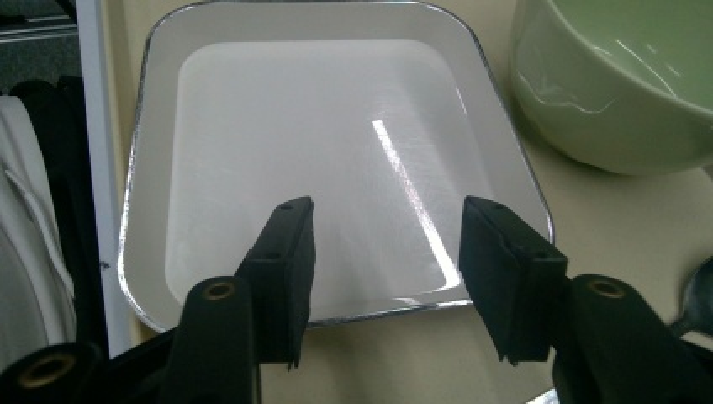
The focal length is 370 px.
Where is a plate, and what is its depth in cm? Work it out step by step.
Location: (311, 143)
Edges: (130, 166), (523, 153)
Apparent span = √((523 - 130)² + (166 - 153)²) = 393 px
Real span ≈ 16.9 cm
Depth = focal length × real span / apparent span = 370 × 16.9 / 393 = 15.9 cm
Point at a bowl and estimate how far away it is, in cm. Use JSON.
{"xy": [621, 83], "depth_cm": 11.2}
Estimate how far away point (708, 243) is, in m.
0.16
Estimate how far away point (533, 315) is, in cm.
7.1
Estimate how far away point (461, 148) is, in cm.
17.2
